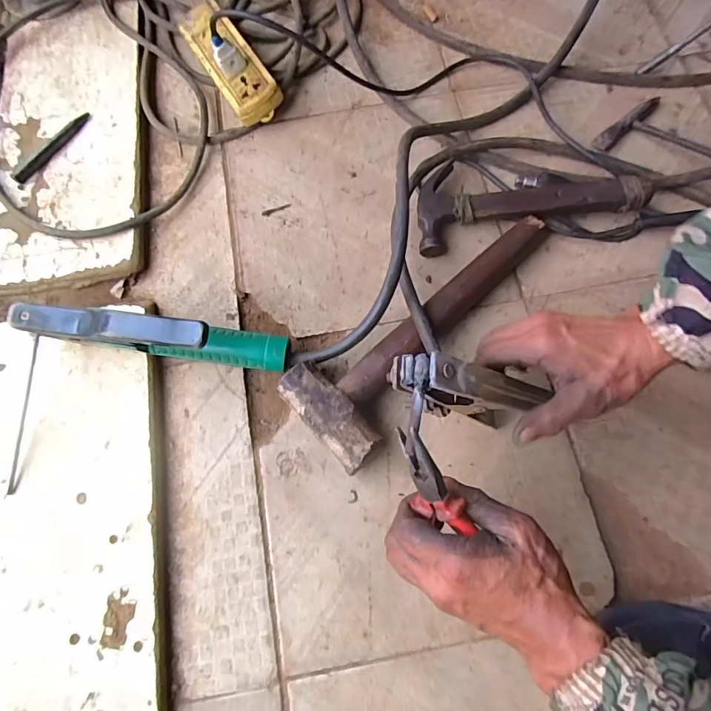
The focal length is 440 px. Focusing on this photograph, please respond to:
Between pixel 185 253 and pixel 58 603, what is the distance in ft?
1.182

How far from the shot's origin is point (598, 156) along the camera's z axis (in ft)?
1.679

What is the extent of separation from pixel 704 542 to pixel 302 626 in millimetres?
366

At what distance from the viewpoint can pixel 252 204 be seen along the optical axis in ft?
1.712

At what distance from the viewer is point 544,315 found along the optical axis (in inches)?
13.59

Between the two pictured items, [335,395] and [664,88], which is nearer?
[335,395]

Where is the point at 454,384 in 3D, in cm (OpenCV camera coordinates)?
(6.8, 2.0, 30.2)

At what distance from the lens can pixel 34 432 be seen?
1.425 ft

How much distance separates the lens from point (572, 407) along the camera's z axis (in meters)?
0.311

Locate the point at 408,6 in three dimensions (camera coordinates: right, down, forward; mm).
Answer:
(75, -496, 627)

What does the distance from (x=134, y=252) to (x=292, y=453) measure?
286 mm

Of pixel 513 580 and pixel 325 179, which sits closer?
pixel 513 580

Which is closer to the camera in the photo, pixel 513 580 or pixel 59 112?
pixel 513 580

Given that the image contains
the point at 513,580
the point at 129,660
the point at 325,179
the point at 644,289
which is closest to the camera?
the point at 513,580

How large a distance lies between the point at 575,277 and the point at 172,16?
25.48 inches

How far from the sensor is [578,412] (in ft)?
1.025

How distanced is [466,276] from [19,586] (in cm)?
50.5

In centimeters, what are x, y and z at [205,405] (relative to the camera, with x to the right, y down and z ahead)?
(-15.3, 5.1, 45.1)

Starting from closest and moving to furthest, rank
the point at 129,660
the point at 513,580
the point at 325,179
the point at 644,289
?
the point at 513,580
the point at 129,660
the point at 644,289
the point at 325,179

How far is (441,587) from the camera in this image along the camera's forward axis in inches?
11.41

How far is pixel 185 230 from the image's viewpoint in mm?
515

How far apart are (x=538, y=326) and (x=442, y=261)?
0.177 meters

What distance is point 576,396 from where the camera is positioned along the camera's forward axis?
313 mm
